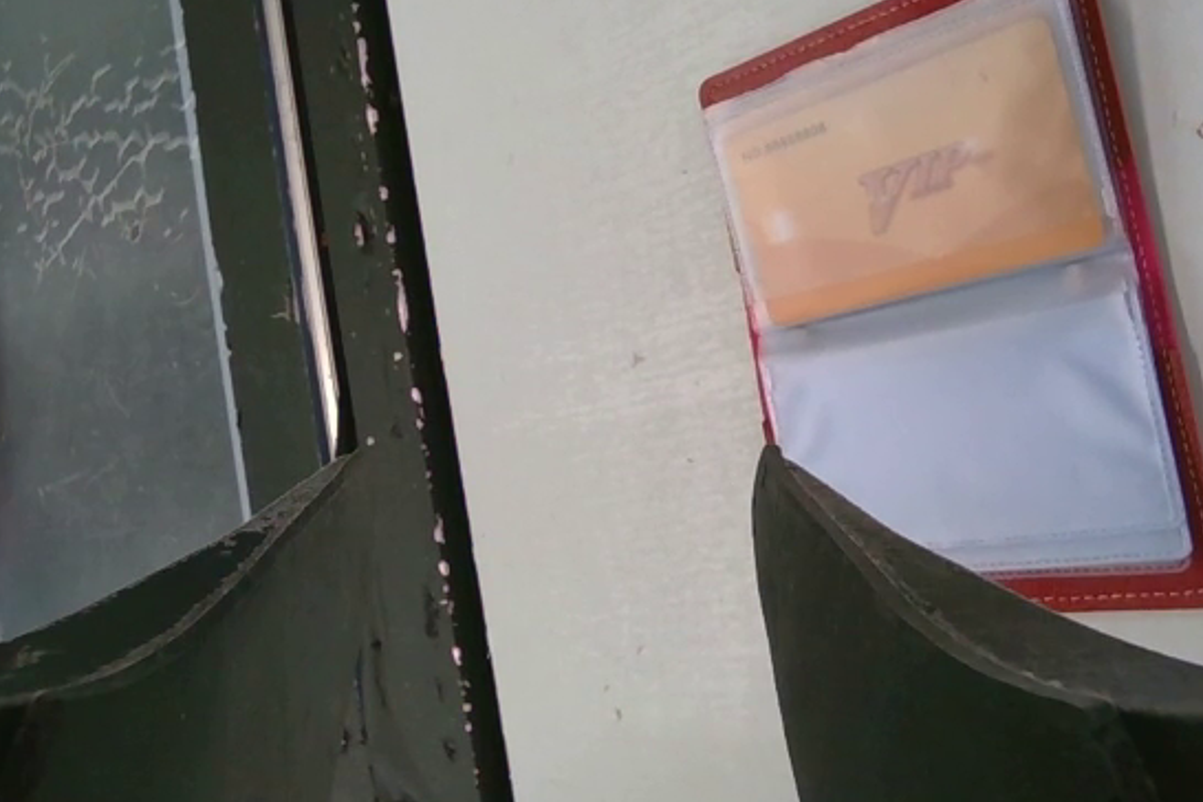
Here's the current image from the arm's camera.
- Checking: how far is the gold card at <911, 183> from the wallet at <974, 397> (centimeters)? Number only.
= 5.5
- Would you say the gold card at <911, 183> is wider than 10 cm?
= No.
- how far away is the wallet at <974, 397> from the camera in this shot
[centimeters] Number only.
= 23.5
